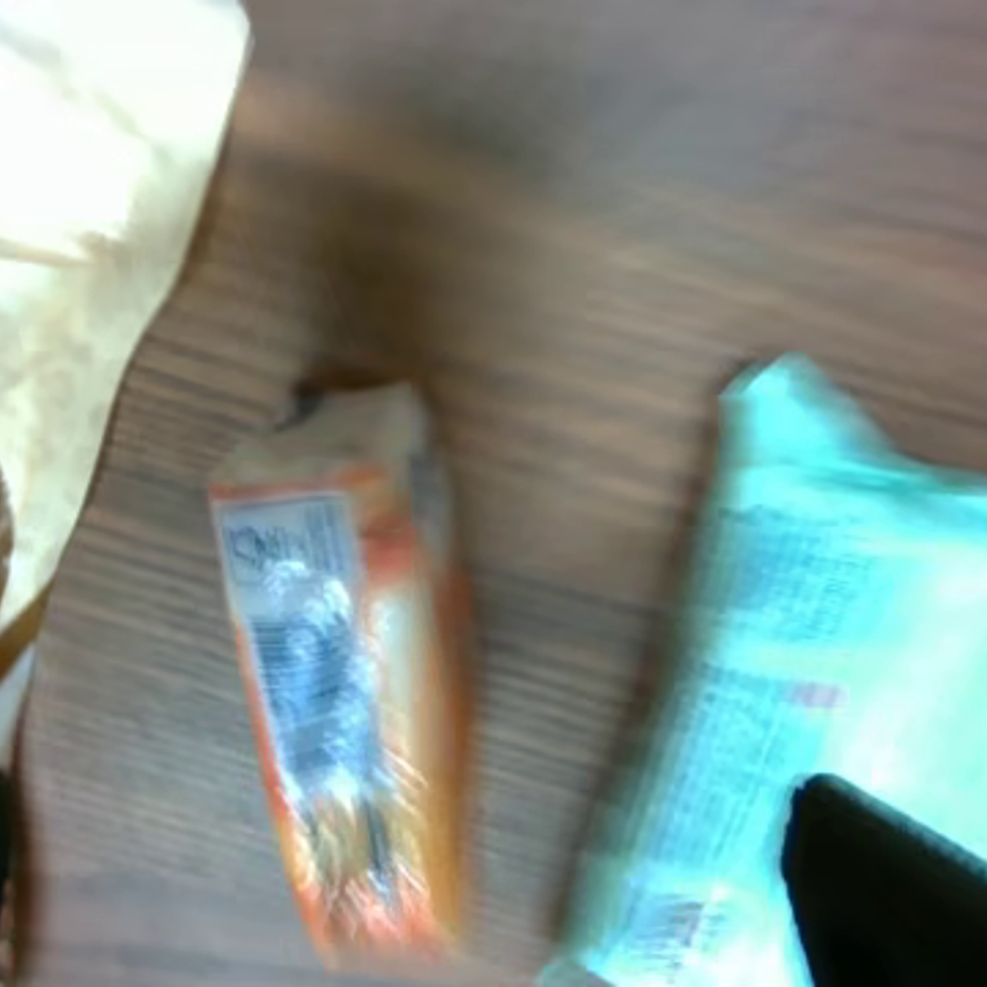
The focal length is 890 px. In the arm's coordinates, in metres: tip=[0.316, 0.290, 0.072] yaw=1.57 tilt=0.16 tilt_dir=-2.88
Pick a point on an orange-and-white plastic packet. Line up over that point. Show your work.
Orange-and-white plastic packet: at (330, 489)
Spot straight below the gripper: (410, 705)
Offset right in the picture ≈ -0.010 m
Offset up in the picture ≈ 0.029 m
Picture right, in the arm's axes = (cos(yaw), sin(yaw)) = (cos(1.57), sin(1.57)) = (0.001, 1.000)
Picture up, in the arm's axes = (-sin(yaw), cos(yaw)) = (-1.000, 0.001)
Move = offset right × picture right + offset up × picture up = -0.010 × (0.001, 1.000) + 0.029 × (-1.000, 0.001) = (-0.029, -0.010) m
Target = tip + move = (0.316, 0.290) + (-0.029, -0.010) = (0.287, 0.280) m
Distance to move = √((-0.029)² + (-0.010)²) = 0.031 m
Lined up already (within 0.02 m)? 0.031 ≥ 0.02, so no
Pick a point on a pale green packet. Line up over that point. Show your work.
Pale green packet: at (955, 640)
Spot straight below the gripper: (410, 705)
Offset right in the picture ≈ 0.083 m
Offset up in the picture ≈ 0.000 m
Picture right, in the arm's axes = (cos(yaw), sin(yaw)) = (cos(1.57), sin(1.57)) = (0.001, 1.000)
Picture up, in the arm's axes = (-sin(yaw), cos(yaw)) = (-1.000, 0.001)
Move = offset right × picture right + offset up × picture up = 0.083 × (0.001, 1.000) + 0.000 × (-1.000, 0.001) = (0.000, 0.083) m
Target = tip + move = (0.316, 0.290) + (0.000, 0.083) = (0.316, 0.373) m
Distance to move = √(0.000² + 0.083²) = 0.083 m
Lined up already (within 0.02 m)? 0.083 ≥ 0.02, so no
